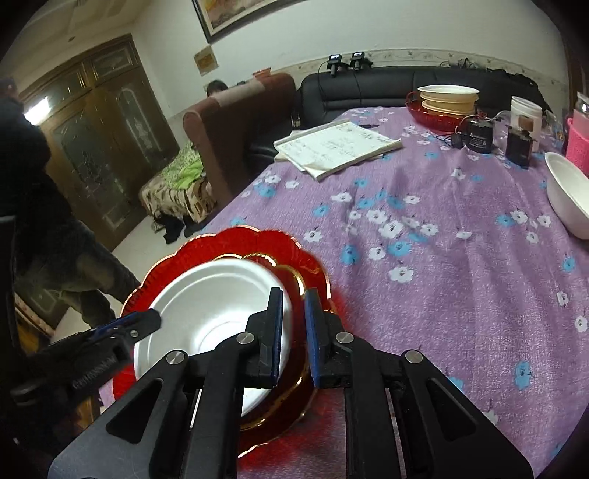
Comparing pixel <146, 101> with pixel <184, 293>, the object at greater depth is pixel <146, 101>.
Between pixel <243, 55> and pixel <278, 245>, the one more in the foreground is pixel <278, 245>.
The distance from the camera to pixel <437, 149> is 30.6 cm.
